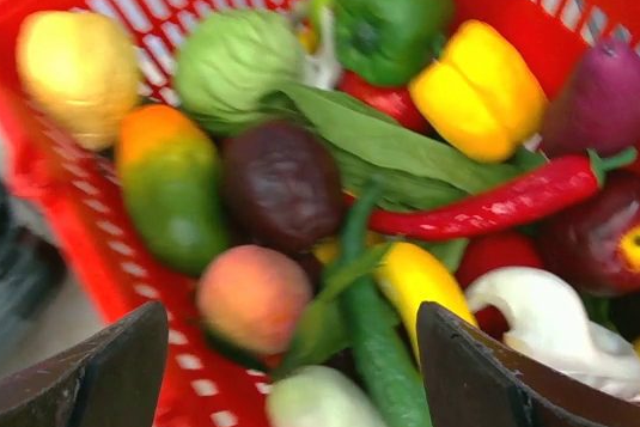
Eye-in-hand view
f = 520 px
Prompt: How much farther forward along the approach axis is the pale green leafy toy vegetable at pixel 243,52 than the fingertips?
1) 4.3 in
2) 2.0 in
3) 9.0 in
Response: 3

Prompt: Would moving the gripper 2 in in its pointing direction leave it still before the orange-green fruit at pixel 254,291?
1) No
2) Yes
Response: 2

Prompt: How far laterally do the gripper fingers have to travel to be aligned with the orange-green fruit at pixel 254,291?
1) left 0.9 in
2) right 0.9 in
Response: 1

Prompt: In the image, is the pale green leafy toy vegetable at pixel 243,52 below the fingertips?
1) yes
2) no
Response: 2

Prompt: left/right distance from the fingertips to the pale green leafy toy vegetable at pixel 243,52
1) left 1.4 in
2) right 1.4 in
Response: 1

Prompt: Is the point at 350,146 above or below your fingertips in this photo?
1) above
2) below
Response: 1

